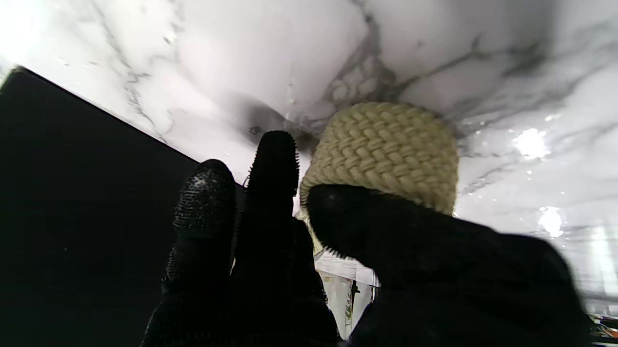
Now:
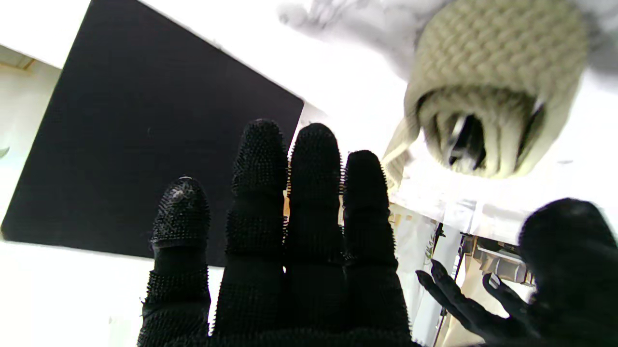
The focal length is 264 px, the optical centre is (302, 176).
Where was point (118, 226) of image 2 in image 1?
out of view
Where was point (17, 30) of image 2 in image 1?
out of view
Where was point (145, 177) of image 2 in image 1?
[53, 315]
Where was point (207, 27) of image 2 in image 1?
[156, 123]
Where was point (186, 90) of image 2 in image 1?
[121, 190]
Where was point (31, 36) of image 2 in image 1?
out of view
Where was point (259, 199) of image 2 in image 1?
moved
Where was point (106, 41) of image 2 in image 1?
[15, 137]
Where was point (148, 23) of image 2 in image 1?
[78, 115]
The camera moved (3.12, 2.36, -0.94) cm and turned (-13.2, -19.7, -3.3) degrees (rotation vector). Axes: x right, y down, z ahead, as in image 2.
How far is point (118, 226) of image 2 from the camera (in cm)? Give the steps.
Match in image 1: out of view, so can't triangulate
Estimated depth: about 15.3 cm
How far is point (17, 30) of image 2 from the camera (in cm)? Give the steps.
Match in image 1: out of view, so can't triangulate
Estimated depth: about 27.1 cm
